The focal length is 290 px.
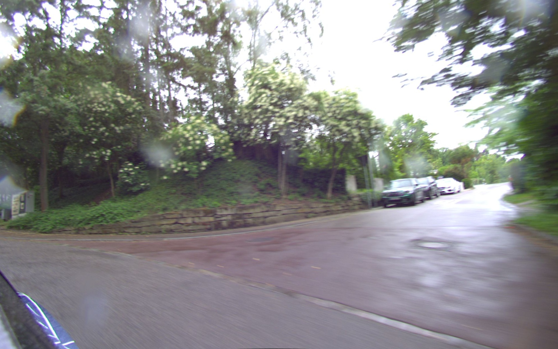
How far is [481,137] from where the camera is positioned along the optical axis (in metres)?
13.5

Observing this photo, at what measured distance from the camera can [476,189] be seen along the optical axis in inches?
1522

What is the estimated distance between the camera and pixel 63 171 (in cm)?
1751

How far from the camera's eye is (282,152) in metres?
16.4

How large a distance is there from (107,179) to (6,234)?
5763mm

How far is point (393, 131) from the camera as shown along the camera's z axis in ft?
48.9

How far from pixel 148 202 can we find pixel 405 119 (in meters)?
42.0

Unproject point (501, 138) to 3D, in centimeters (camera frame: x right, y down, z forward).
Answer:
(969, -147, 1239)

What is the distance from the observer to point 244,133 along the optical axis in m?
15.2

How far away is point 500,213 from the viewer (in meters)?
9.13

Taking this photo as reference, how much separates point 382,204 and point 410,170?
42.1 feet

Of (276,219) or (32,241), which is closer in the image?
(32,241)

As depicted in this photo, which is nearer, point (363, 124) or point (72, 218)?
point (72, 218)

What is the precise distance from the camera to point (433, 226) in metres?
7.62

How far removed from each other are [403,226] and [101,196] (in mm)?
14717

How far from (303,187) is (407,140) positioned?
35.2m

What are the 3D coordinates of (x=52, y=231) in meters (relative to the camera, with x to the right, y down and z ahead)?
(-8.65, 2.17, 11.28)

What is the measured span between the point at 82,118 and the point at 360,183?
16133mm

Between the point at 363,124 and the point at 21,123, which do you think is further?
the point at 363,124

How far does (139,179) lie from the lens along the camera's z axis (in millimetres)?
13826

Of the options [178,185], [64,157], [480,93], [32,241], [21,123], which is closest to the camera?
[480,93]

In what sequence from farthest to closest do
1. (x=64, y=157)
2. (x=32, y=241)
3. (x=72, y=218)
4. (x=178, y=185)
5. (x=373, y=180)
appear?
(x=373, y=180) > (x=64, y=157) > (x=178, y=185) > (x=72, y=218) > (x=32, y=241)

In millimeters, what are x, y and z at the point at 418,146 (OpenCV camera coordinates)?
(21111, -3848, 42607)
